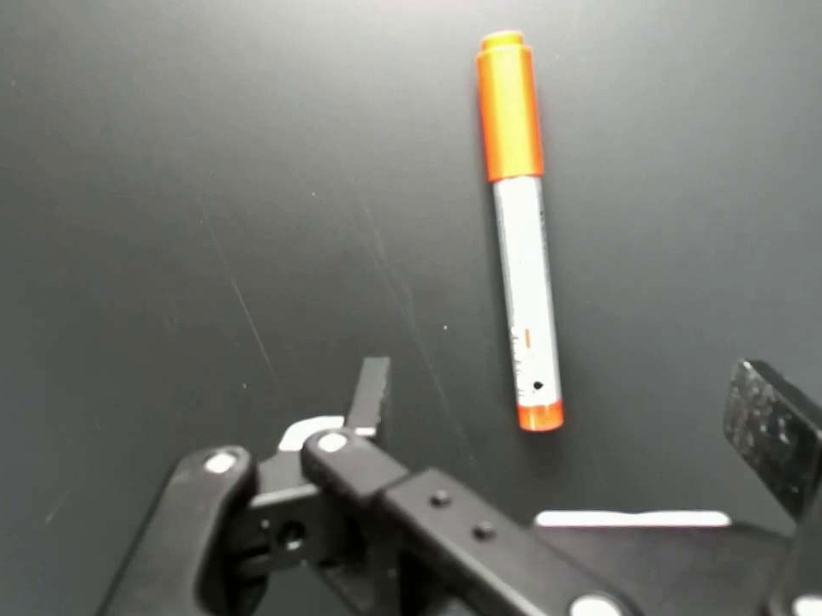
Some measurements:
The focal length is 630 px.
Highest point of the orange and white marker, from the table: 1.9 cm
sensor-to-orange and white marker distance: 21.4 cm
